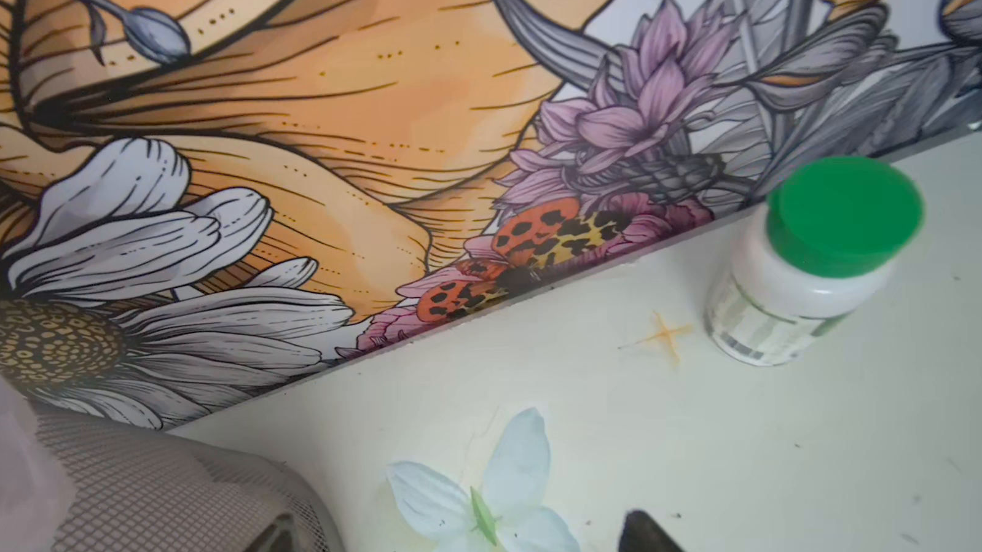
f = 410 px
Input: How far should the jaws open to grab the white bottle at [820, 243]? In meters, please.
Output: 0.051
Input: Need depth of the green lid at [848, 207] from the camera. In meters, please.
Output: 0.146
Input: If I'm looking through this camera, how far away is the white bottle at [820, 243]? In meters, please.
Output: 0.145
